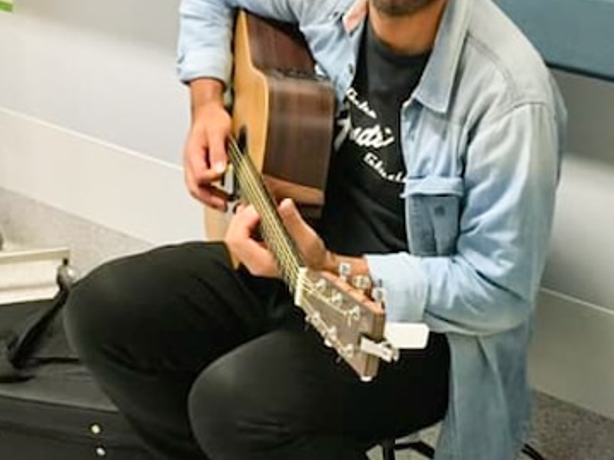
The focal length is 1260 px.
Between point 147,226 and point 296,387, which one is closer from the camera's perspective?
point 296,387

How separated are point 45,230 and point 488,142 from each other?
4.99ft

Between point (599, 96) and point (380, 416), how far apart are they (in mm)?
629

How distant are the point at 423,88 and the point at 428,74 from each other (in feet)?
0.07

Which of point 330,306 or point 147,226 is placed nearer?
point 330,306

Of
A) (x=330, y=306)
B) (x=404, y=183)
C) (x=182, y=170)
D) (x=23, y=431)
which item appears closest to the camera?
(x=330, y=306)

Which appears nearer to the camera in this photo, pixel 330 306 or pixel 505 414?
pixel 330 306

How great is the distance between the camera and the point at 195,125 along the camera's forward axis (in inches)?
78.7

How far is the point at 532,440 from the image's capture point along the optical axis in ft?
7.36

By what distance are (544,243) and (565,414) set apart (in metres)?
0.59

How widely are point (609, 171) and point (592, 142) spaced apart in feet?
0.18

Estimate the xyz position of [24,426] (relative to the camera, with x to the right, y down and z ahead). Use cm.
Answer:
(-48, 33, 213)

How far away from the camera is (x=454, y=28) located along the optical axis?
1.71 metres

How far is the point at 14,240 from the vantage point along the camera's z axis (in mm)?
2991

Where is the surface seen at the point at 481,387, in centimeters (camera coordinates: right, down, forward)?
(25, 22, 177)

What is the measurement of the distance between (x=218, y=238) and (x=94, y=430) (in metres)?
0.38

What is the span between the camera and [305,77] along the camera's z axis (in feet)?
6.11

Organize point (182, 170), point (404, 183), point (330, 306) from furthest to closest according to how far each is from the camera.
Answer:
point (182, 170), point (404, 183), point (330, 306)

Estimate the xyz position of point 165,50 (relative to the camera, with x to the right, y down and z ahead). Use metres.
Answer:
(-0.29, -0.36, 2.55)

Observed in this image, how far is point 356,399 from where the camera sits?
1725 mm

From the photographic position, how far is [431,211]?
5.72 ft

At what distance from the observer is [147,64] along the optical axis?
2.59 m

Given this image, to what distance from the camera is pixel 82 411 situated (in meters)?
2.09
